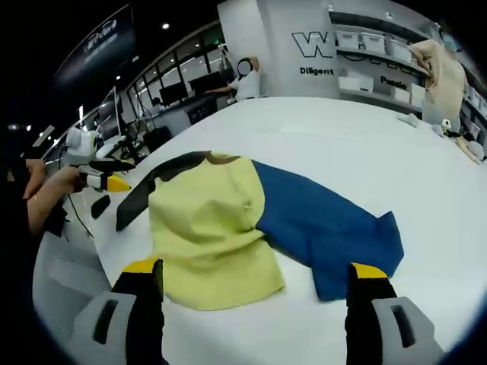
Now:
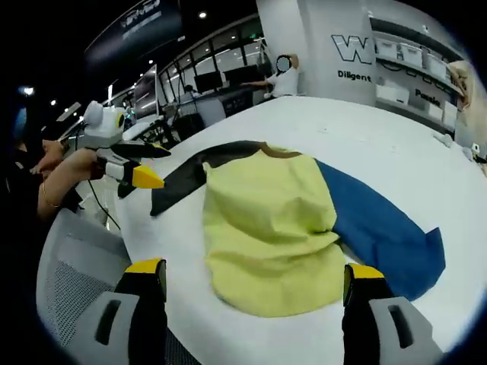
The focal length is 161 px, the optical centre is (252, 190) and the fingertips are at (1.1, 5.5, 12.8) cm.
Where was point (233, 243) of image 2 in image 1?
[168, 246]
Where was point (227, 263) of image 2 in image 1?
[169, 264]
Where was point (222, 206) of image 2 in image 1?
[160, 215]
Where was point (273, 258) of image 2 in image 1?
[197, 256]
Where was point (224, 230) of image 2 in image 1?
[165, 236]
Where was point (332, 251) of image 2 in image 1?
[258, 247]
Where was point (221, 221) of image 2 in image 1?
[163, 228]
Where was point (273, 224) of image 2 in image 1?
[193, 227]
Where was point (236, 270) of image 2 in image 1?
[174, 269]
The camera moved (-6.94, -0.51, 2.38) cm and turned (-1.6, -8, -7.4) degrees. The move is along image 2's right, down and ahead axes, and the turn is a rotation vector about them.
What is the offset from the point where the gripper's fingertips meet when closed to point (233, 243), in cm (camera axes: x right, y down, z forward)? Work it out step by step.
Same point in image 1: (168, 246)
Lens distortion: too large to triangulate
Depth ≈ 17.6 cm
Right of the camera ≈ -2.1 cm
Down from the camera ≈ 6.1 cm
From the fingertips = (right, down, depth) - fingertips = (-2.1, 6.1, 17.6) - (1.1, 5.5, 12.8) = (-3.2, 0.6, 4.8) cm
Would the fingertips close on that exact spot? no
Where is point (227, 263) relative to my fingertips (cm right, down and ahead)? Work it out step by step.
Same point in image 1: (169, 264)
Lens distortion: too large to triangulate
Depth ≈ 16.4 cm
Right of the camera ≈ -2.8 cm
Down from the camera ≈ 8.2 cm
From the fingertips = (right, down, depth) - fingertips = (-2.8, 8.2, 16.4) - (1.1, 5.5, 12.8) = (-3.9, 2.7, 3.6) cm
Would the fingertips close on that exact spot? no
